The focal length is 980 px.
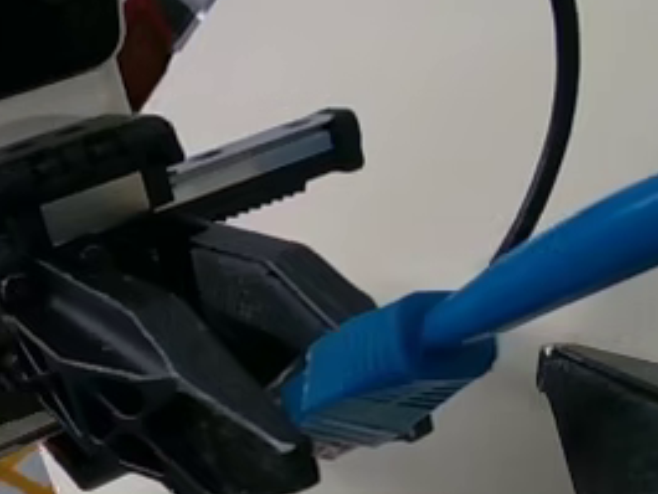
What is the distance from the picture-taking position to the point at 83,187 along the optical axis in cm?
16.1

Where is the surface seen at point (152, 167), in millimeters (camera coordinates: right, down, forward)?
(-30, -14, 168)

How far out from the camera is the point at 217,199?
0.599 feet

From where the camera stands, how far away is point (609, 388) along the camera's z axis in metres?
0.092

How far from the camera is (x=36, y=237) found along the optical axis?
0.158 metres

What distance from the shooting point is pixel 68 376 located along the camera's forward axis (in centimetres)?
14.9

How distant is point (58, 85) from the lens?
0.174 metres

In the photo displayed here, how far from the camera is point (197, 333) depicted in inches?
5.29

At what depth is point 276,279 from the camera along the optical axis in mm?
163

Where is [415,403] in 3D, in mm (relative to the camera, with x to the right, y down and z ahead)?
(9, 17, 109)

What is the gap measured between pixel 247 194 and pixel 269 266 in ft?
0.085

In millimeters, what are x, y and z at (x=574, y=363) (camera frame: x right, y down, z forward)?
(23, 11, 99)

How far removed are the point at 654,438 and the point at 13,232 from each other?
0.108 m

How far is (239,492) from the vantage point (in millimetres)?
121

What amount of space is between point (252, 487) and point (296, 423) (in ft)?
0.034
